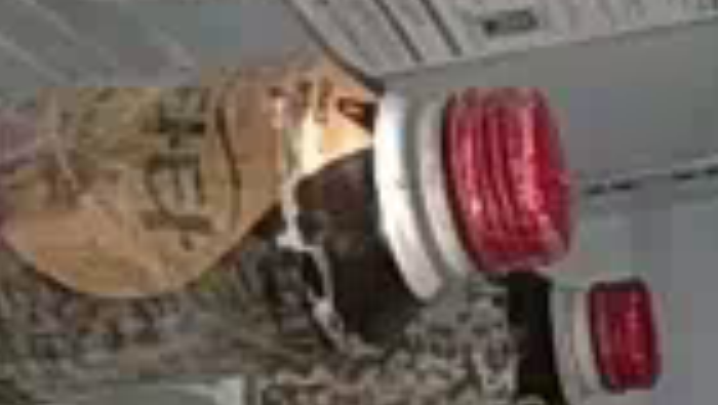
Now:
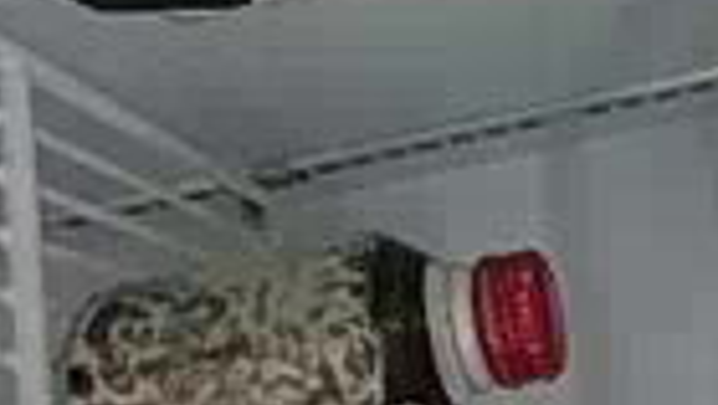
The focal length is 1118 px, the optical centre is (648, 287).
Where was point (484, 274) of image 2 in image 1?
[599, 295]
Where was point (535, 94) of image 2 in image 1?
[633, 160]
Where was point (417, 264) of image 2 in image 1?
[544, 285]
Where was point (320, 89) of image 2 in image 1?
hidden
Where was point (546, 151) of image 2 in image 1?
[637, 212]
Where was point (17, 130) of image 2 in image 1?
hidden
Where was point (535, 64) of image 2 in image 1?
[637, 132]
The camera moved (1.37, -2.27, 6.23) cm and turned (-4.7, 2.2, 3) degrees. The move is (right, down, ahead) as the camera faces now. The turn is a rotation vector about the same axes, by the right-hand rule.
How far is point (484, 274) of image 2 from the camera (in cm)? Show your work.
In image 1: (599, 295)
Lens distortion: small
Without the rotation = (599, 295) rotated by (4.7, -2.2, -3) degrees = (554, 207)
Disparity in x = 554 − 484 = 70 px
Pixels from centre = 554 − 648 = -94 px
Depth = (focal length × move right − pixels from centre × move ahead) / disparity = (1118 × 1.37 − (-94) × 6.23) / 70 = (1531.66 − (-585.62)) / 70 = 2117.28 / 70 = 30.2 cm
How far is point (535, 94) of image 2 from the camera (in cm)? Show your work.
In image 1: (633, 160)
Lens distortion: small
Without the rotation = (633, 160) rotated by (4.7, -2.2, -3) degrees = (580, 68)
Disparity in x = 580 − 535 = 45 px
Pixels from centre = 580 − 648 = -68 px
Depth = (focal length × move right − pixels from centre × move ahead) / disparity = (1118 × 1.37 − (-68) × 6.23) / 45 = (1531.66 − (-423.64)) / 45 = 1955.3 / 45 = 43.5 cm
